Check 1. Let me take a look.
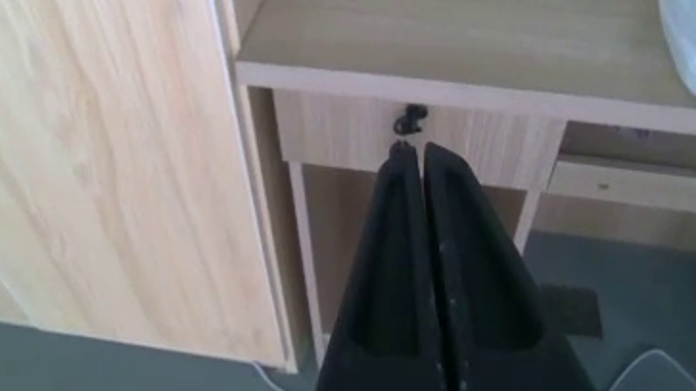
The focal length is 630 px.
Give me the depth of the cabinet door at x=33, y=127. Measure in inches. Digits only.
27.6
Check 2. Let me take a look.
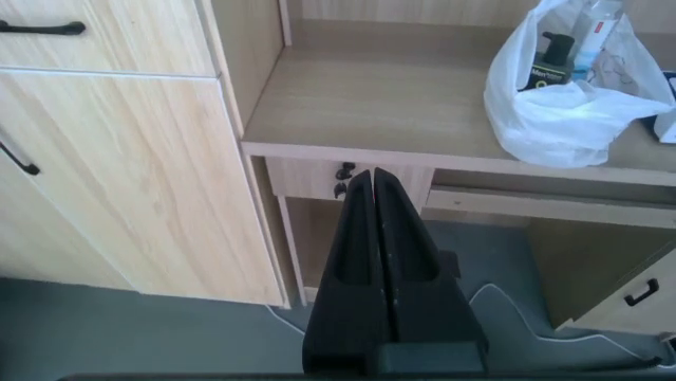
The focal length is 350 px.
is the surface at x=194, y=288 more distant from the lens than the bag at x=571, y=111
yes
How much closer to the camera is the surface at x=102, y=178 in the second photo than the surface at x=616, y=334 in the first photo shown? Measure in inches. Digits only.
19.8
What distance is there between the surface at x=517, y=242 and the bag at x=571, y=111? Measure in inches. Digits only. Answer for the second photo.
33.4
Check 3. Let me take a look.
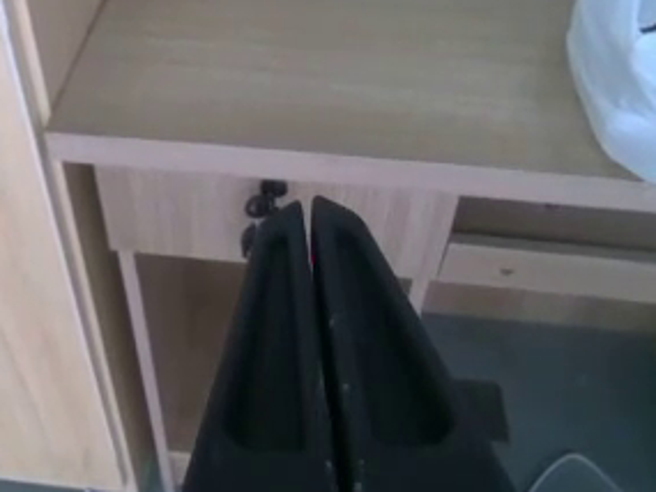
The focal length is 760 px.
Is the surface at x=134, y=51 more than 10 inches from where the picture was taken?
yes
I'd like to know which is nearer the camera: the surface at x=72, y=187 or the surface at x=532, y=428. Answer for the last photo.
surface at x=72, y=187
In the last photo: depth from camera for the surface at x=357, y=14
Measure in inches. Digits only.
27.2
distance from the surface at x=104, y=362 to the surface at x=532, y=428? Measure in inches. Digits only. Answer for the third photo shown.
27.9
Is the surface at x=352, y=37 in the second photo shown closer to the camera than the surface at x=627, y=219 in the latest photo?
no
